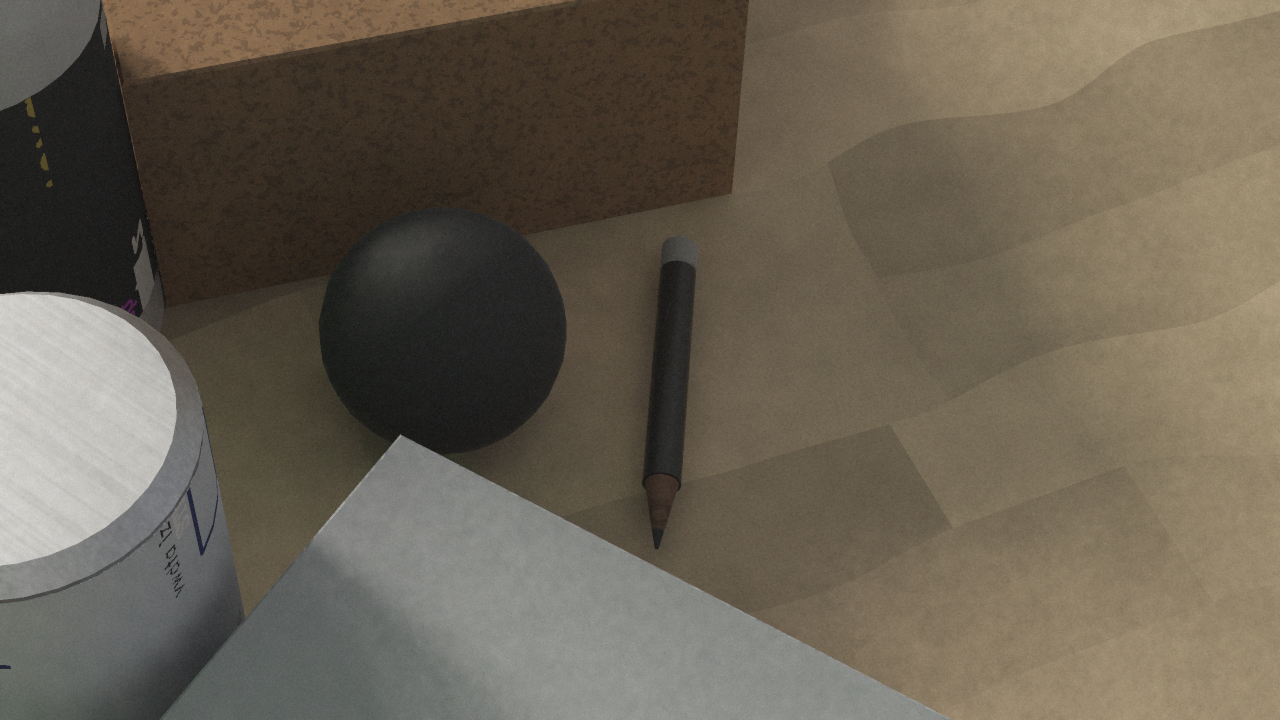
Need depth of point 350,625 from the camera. 15.6 in.
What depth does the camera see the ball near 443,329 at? 19.3 in.
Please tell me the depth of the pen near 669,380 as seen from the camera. 21.1 in.
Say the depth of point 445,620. 15.7 in.
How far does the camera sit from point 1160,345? 22.0 in.
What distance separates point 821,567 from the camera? 20.3 in.
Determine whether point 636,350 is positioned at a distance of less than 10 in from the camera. No.
